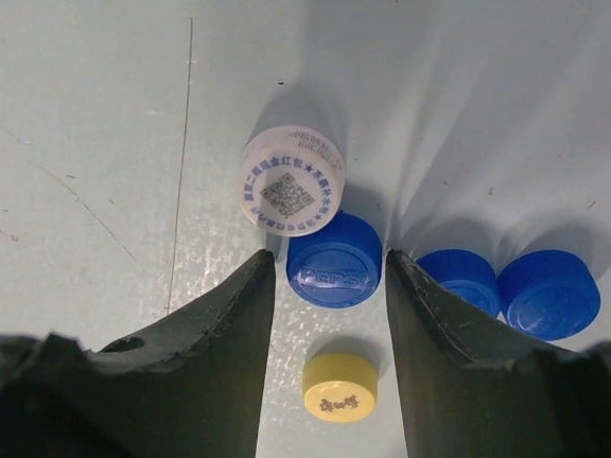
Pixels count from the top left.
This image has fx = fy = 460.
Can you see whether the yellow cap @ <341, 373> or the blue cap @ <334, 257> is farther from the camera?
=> the yellow cap
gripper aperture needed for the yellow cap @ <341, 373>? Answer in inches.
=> 1 in wide.
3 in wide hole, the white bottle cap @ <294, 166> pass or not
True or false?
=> True.
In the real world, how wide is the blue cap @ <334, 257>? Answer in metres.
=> Around 0.03 m across.
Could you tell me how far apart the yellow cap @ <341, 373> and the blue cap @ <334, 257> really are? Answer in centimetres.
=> About 6 cm.
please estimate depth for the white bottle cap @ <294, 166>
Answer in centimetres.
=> About 12 cm from the camera.
